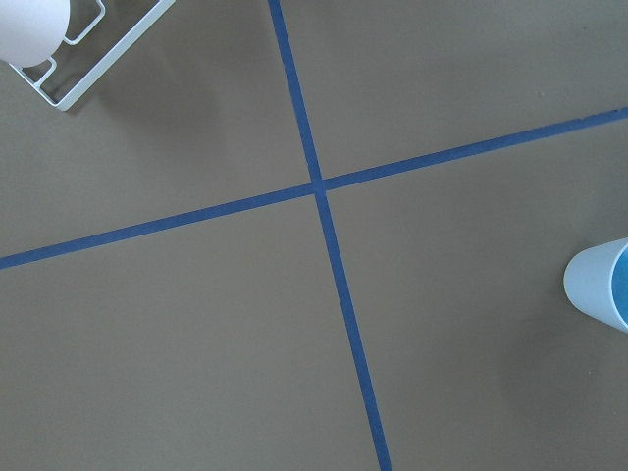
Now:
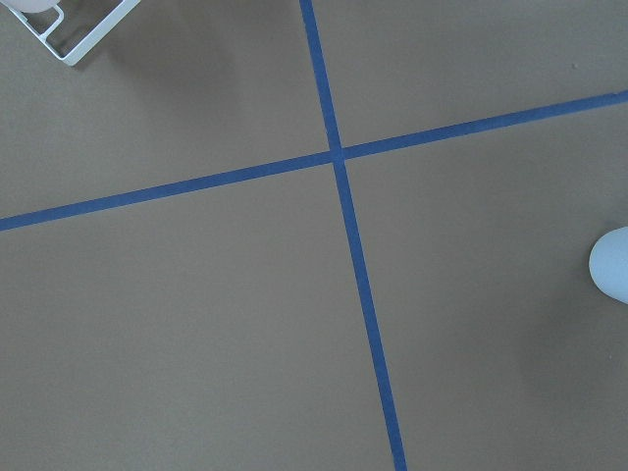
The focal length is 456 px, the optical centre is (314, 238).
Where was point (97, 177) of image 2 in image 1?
[91, 215]
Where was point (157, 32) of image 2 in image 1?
[144, 77]
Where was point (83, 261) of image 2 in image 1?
[79, 296]
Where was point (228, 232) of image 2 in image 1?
[216, 263]
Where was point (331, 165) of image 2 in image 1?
[313, 196]
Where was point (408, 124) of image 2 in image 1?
[385, 154]
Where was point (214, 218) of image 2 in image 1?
[203, 250]
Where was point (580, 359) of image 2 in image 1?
[560, 375]
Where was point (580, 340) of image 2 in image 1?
[559, 356]
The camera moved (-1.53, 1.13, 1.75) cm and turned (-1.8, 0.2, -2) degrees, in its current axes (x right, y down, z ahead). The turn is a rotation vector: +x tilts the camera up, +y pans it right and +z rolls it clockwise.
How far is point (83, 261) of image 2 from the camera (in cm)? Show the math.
Match in image 1: (79, 296)
Lens distortion: small
Without the rotation = (79, 296) rotated by (1.8, -0.2, 2) degrees = (76, 273)
Parallax in y = 273 - 261 = 12 px
Pixels from centre = 273 - 238 = 35 px
Depth = (focal length · move down - pixels from centre · move ahead) / parallax = (456 · 1.13 - 35 · 1.75) / 12 = (515.28 - 61.25) / 12 = 454.03 / 12 = 37.8 cm
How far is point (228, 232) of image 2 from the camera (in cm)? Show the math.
Match in image 1: (216, 263)
Lens distortion: small
Without the rotation = (216, 263) rotated by (1.8, -0.2, 2) degrees = (214, 245)
Parallax in x = 214 - 228 = -14 px
Pixels from centre = 214 - 314 = -100 px
Depth = (focal length · move right - pixels from centre · move ahead) / parallax = (456 · (-1.53) - (-100) · 1.75) / (-14) = (-697.68 - (-175)) / (-14) = -522.68 / (-14) = 37.3 cm
